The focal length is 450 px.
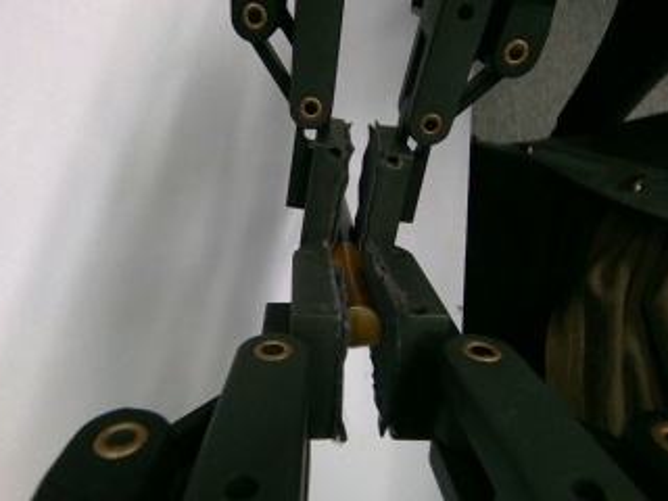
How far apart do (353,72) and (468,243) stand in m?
0.170

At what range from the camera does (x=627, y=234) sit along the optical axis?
332mm

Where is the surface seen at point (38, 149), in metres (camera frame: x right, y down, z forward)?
(-0.153, -0.052, 0.225)

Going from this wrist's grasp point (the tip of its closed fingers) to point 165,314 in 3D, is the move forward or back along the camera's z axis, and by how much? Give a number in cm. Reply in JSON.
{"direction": "forward", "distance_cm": 9.7}

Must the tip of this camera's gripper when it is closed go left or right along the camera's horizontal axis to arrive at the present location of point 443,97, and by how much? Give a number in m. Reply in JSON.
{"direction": "right", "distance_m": 0.021}

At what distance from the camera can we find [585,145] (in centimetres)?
37.6

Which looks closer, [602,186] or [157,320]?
[157,320]

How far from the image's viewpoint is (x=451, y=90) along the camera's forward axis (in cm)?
10.3

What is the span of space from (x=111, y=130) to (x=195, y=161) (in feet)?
0.157

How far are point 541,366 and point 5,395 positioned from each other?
1.067 feet

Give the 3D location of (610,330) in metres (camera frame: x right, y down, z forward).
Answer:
(0.177, 0.052, 0.299)

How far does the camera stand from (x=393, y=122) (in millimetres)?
254

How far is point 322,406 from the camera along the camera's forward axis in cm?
7.7

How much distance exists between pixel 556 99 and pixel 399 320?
1063mm

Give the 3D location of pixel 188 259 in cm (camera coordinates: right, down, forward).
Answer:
(-7.1, 0.5, 21.9)

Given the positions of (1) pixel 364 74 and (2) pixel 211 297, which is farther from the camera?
(1) pixel 364 74

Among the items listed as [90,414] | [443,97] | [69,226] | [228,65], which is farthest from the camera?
[228,65]

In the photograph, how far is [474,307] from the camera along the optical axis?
35.6 centimetres

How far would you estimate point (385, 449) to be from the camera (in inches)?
8.08

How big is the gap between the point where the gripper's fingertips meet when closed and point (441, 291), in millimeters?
126

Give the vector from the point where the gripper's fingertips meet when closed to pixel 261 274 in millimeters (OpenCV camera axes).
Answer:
(-39, 4, 107)

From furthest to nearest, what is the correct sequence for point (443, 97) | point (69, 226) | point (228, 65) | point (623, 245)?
point (623, 245), point (228, 65), point (69, 226), point (443, 97)

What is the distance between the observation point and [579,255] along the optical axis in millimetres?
338

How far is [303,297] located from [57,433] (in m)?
0.177

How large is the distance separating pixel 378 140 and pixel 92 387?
172 millimetres

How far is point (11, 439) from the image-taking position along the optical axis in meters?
0.188

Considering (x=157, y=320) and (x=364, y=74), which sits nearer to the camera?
(x=157, y=320)
